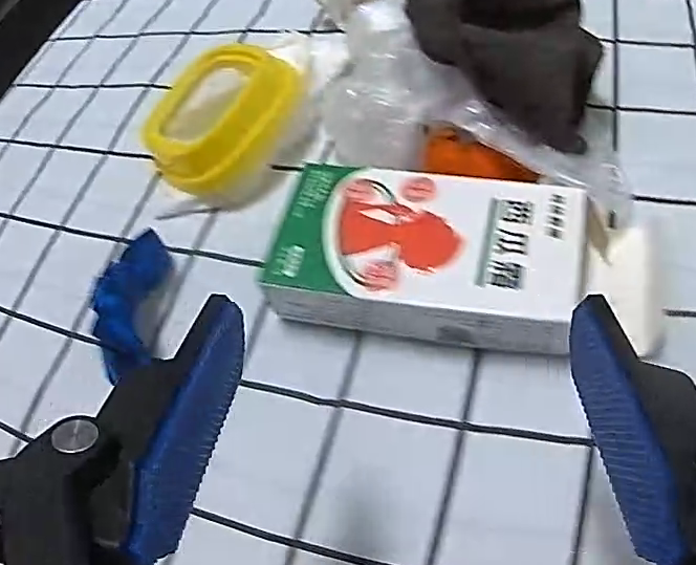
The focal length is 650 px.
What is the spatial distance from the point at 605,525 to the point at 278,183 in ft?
0.58

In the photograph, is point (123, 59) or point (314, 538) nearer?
point (314, 538)

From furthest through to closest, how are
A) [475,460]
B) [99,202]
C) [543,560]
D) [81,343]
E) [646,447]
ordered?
1. [99,202]
2. [81,343]
3. [475,460]
4. [543,560]
5. [646,447]

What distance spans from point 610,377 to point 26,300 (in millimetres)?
243

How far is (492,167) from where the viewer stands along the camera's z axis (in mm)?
212

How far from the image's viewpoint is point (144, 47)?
346mm

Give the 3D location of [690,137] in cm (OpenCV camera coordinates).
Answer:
(13.6, -5.3, 22.5)

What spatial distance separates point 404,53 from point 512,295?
0.11 meters

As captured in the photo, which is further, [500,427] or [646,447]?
[500,427]

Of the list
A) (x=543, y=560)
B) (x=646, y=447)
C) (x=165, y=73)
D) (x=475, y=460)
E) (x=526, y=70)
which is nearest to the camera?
(x=646, y=447)

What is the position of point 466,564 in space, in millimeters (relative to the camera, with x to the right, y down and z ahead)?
(31, 80, 166)

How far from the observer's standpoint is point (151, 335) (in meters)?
0.23

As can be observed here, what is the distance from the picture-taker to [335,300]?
0.20 meters

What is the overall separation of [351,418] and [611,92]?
0.17 m

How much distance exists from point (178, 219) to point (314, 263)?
3.51 inches

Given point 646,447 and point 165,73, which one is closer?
point 646,447

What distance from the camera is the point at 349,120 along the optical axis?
0.762ft

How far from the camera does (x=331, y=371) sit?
20.9 cm

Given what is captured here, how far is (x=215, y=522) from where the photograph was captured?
0.618 ft

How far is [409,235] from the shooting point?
0.651ft

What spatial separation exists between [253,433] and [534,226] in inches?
4.32

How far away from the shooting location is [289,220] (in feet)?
0.70

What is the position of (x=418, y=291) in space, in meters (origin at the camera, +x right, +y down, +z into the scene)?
(0.020, 0.003, 0.188)
